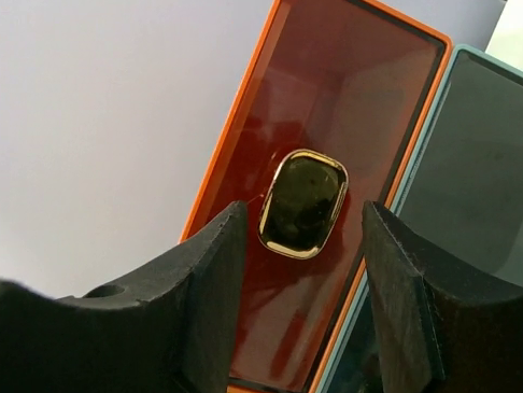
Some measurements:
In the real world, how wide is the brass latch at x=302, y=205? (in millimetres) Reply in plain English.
The brass latch at x=302, y=205 is approximately 27 millimetres in width.
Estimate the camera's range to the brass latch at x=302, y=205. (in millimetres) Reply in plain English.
The estimated depth of the brass latch at x=302, y=205 from the camera is 149 millimetres.
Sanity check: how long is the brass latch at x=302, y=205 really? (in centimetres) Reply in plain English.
The object referred to as the brass latch at x=302, y=205 is roughly 3.8 centimetres long.
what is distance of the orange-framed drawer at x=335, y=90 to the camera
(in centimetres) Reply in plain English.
The distance from the camera to the orange-framed drawer at x=335, y=90 is 15.1 centimetres.
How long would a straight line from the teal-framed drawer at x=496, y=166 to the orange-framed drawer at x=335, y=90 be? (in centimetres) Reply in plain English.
The direct distance between the teal-framed drawer at x=496, y=166 and the orange-framed drawer at x=335, y=90 works out to 6.5 centimetres.
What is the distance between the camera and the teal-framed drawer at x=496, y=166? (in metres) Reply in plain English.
Along the camera's viewing axis, the teal-framed drawer at x=496, y=166 is 0.154 metres out.
